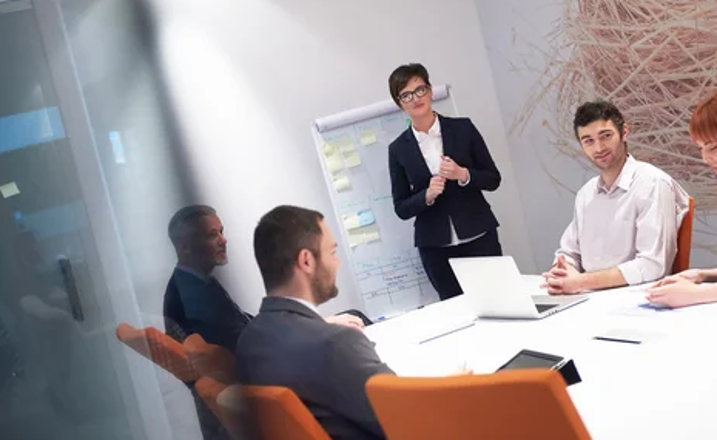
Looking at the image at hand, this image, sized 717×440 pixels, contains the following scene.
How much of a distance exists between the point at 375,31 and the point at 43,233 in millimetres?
4235

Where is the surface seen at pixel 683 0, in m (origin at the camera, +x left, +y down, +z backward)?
(-1.48, -1.00, -3.40)

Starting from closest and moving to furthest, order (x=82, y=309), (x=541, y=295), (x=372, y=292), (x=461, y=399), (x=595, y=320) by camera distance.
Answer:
(x=82, y=309) → (x=461, y=399) → (x=595, y=320) → (x=541, y=295) → (x=372, y=292)

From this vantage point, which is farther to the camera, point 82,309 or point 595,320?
point 595,320

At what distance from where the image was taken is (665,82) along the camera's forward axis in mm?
3589

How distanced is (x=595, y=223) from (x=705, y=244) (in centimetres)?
109

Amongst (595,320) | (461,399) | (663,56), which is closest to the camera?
(461,399)

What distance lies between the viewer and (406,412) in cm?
105

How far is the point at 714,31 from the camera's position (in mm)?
3313

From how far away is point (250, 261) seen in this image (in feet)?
2.62

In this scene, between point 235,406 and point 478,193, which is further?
point 478,193

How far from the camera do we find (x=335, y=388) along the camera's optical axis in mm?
1321

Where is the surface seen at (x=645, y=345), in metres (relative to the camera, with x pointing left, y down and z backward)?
(-0.65, 0.28, -1.70)

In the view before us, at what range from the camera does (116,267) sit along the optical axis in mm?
724

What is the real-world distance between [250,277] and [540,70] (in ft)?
13.2

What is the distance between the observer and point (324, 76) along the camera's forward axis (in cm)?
461

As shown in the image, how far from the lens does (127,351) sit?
29.9 inches

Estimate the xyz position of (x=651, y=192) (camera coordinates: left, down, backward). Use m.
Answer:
(-1.05, -0.10, -2.67)

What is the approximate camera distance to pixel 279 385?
1037mm

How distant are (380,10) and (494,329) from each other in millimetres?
3050

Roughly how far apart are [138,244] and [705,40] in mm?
3261

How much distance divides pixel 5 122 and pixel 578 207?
260cm

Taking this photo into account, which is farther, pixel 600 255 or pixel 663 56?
pixel 663 56
